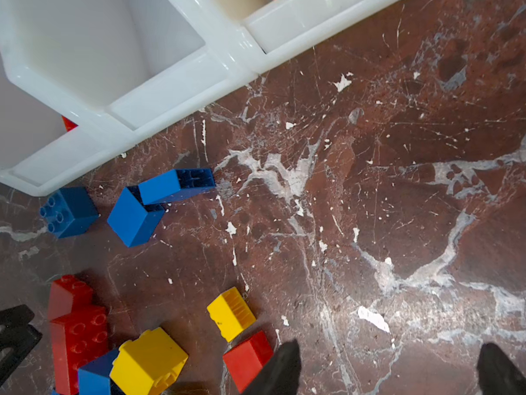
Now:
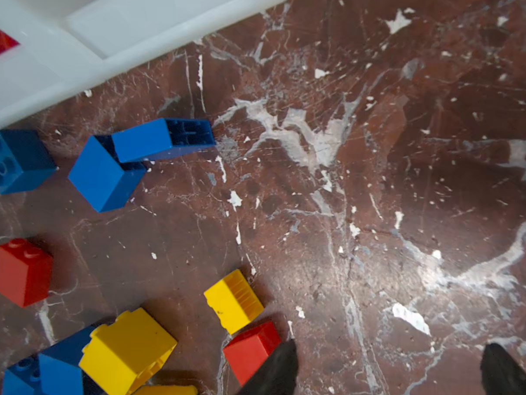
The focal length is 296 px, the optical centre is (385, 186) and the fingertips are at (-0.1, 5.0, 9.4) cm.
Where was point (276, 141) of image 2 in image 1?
[260, 180]
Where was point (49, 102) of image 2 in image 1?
[95, 164]
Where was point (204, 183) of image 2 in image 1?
[207, 217]
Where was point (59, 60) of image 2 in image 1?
[103, 134]
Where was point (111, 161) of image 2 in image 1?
[138, 205]
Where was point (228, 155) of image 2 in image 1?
[225, 194]
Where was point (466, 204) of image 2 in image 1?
[407, 217]
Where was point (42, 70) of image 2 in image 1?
[92, 142]
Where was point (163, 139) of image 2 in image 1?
[173, 184]
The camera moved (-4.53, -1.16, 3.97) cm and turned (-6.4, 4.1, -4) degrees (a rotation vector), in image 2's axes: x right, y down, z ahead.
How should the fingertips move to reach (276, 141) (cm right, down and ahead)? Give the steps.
In image 1: (260, 180)
Lens distortion: small
With the camera's turn undone = (260, 180) rotated by (6.4, -4.1, 4) degrees = (235, 136)
Parallax in x = 235 - 276 = -41 px
Pixels from centre = 235 - 385 = -150 px
Depth = (focal length × move right - pixels from centre × move ahead) / parallax = (296 × (-4.53) - (-150) × 3.97) / (-41) = (-1340.88 - (-595.5)) / (-41) = -745.38 / (-41) = 18.2 cm
Right of the camera ≈ -6.7 cm
Down from the camera ≈ -2.6 cm
Offset = (right, down, depth) - fingertips = (-6.7, -2.6, 18.2) - (-0.1, 5.0, 9.4) = (-6.6, -7.6, 8.8) cm
Between the fingers? no
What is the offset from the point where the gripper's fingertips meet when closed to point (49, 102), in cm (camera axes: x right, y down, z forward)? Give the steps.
In image 1: (95, 164)
Lens distortion: small
With the camera's turn undone = (95, 164) rotated by (6.4, -4.1, 4) degrees = (48, 104)
Parallax in y = 104 - 102 = 2 px, too small to triangulate
Depth ≈ 17.6 cm
Right of the camera ≈ -20.1 cm
Down from the camera ≈ -4.8 cm
Offset = (right, down, depth) - fingertips = (-20.1, -4.8, 17.6) - (-0.1, 5.0, 9.4) = (-20.0, -9.8, 8.2) cm
Between the fingers? no
